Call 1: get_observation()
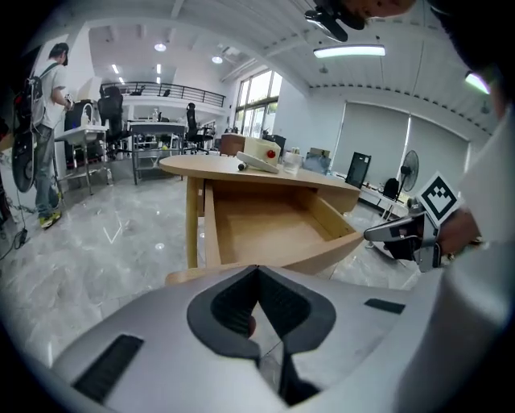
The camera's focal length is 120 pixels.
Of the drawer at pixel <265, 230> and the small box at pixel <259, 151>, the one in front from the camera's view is the drawer.
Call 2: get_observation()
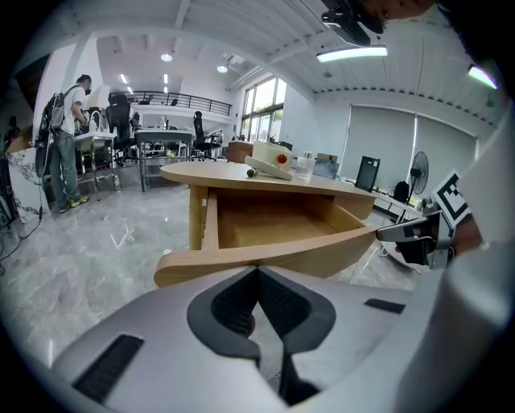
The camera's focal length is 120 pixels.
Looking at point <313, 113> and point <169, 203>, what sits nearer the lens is point <169, 203>.
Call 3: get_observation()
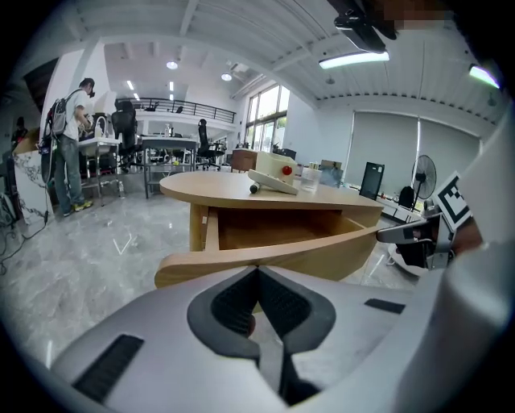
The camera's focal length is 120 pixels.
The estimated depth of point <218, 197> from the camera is nineteen centimetres.
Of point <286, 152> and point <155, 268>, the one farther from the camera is point <286, 152>.
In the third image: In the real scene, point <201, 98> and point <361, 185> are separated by seven hundred ninety-five centimetres, point to point.
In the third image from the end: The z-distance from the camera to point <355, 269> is sixty-three centimetres.
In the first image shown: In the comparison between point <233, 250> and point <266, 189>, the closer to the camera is point <233, 250>.
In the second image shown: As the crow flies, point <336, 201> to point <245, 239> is thirty-one centimetres.
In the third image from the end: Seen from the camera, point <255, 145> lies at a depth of forty centimetres.
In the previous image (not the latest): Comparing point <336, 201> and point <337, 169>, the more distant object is point <337, 169>.
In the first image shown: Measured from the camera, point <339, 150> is two hundred eighty-seven centimetres away.
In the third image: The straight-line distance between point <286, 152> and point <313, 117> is one hundred fifty-two centimetres.
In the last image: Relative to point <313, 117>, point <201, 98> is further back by one hundred seventy-three centimetres.
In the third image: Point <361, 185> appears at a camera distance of two hundred sixty-five centimetres.
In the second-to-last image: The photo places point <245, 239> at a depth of twenty-three centimetres.
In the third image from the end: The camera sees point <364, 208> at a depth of two hundred fifteen centimetres.
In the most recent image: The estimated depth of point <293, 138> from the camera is three hundred eighty-nine centimetres.
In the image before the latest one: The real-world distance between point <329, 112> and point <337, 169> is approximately one hundred seventy-two centimetres.
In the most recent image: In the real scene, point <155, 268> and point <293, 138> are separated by four hundred seventy-two centimetres, point to point.
